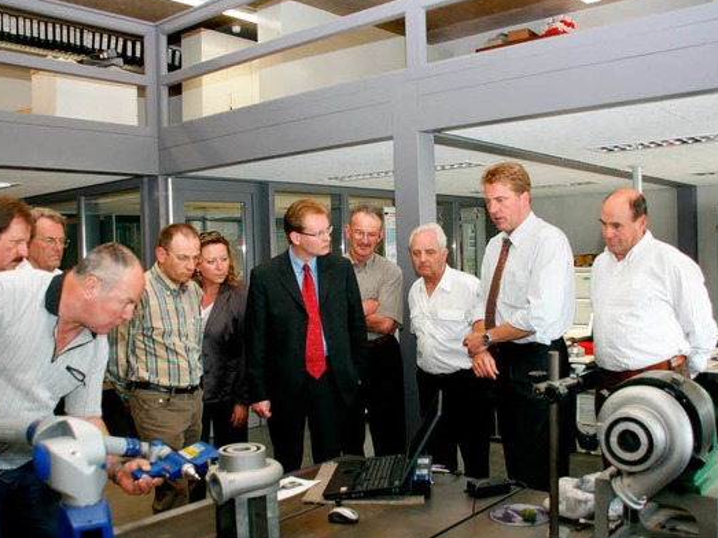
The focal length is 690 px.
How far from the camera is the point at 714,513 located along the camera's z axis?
4.59 feet

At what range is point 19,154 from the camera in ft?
12.4

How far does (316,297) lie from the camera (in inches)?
114

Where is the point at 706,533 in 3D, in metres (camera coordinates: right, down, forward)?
(0.71, 0.54, 1.41)

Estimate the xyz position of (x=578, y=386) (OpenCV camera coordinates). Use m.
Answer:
(0.53, 0.28, 1.65)

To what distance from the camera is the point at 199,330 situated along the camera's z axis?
311 cm

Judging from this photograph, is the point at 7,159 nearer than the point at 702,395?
No

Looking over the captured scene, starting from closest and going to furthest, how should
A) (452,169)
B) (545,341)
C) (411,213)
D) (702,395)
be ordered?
(702,395), (545,341), (411,213), (452,169)

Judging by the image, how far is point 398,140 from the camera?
3.23 meters

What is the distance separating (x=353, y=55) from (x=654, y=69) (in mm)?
3741

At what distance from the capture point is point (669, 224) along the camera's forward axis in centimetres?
666

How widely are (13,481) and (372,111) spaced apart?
2.21 meters

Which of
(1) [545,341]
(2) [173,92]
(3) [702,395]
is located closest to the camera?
(3) [702,395]

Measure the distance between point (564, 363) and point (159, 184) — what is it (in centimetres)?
291

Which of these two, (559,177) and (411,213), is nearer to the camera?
(411,213)

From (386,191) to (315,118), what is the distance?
9.77ft

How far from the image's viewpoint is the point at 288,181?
544cm

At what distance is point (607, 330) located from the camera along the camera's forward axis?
2843 millimetres

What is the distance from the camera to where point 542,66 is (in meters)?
2.79

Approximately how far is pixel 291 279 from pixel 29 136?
1960mm

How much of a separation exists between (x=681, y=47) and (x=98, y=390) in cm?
228

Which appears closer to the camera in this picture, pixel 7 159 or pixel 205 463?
pixel 205 463

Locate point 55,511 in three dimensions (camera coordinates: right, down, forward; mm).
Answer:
(-882, 704, 2001)
